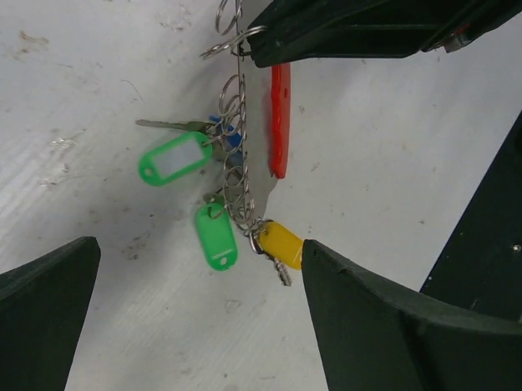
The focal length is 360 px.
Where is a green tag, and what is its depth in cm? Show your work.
Position in the image: (182, 154)
Edge pixels: (140, 174), (204, 145)
Size in the image = sqrt((204 - 140)^2 + (174 - 145)^2) = 70 px
Real size: about 4.5 cm
Distance = focal length * real size / size in the image = 360 * 4.5 / 70 = 23.1 cm
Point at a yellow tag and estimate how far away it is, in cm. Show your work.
Position in the image: (280, 243)
Edge pixels: (276, 258), (291, 232)
Size in the image = sqrt((291 - 276)^2 + (258 - 232)^2) = 30 px
Real size: about 2.1 cm
Distance = focal length * real size / size in the image = 360 * 2.1 / 30 = 25.2 cm
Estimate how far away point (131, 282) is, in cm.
22.8
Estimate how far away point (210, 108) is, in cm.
24.7
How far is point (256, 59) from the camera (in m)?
0.169
